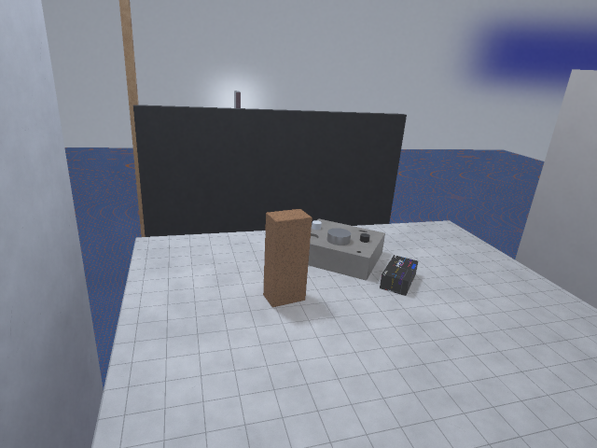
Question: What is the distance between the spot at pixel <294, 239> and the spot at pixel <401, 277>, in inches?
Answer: 7.4 inches

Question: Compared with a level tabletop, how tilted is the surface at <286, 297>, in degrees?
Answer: 90 deg

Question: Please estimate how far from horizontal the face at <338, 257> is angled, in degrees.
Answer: 90 deg

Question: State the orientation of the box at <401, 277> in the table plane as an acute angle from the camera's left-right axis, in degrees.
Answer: 64 deg

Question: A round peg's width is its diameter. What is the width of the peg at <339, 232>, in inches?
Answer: 1.6 inches

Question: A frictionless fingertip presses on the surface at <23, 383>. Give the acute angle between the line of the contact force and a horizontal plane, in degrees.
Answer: 0 deg

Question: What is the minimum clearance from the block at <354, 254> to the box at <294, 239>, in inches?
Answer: 3.1 inches

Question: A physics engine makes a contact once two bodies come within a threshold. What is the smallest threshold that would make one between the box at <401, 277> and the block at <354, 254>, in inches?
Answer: 1.0 inches

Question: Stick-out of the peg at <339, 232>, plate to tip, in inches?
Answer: 0.6 inches

